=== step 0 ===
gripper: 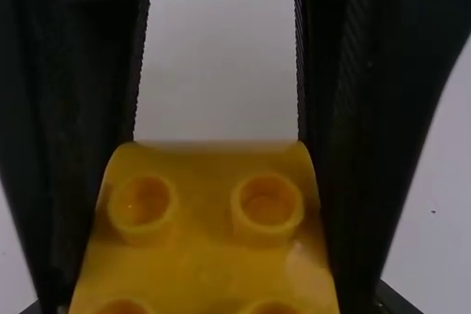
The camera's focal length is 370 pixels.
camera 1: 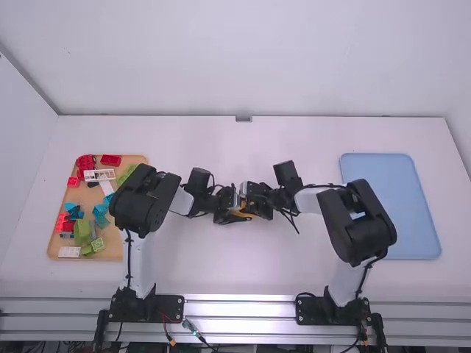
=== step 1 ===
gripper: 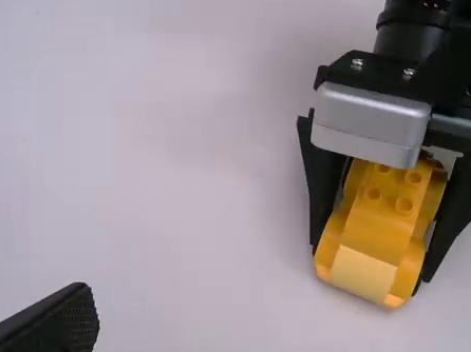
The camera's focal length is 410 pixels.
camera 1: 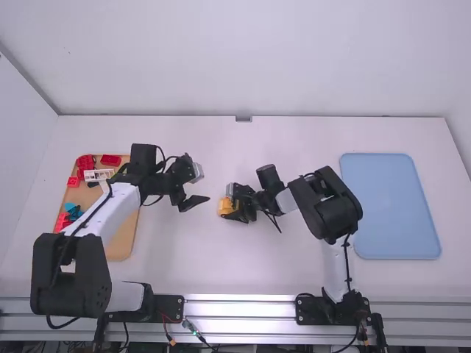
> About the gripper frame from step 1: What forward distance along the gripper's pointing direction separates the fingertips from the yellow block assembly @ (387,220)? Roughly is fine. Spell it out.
Ten centimetres
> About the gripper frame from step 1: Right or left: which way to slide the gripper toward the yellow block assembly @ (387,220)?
Right
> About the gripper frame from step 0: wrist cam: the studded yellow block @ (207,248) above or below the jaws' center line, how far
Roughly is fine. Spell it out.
Four centimetres up
